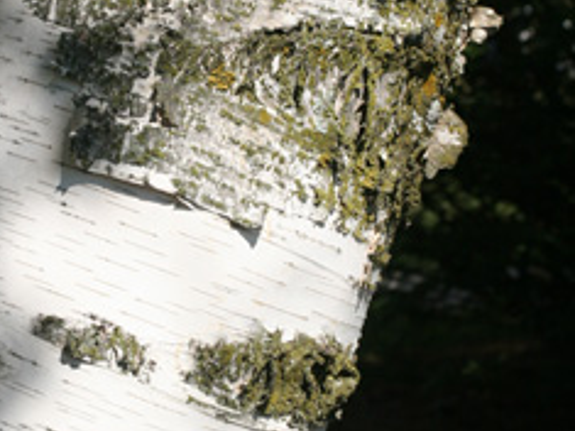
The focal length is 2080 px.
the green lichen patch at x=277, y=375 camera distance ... 39.3 in.
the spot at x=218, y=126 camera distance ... 39.0 in.
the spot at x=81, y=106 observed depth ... 39.2 in.
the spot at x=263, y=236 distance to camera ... 39.0 in.
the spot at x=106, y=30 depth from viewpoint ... 39.4 in.
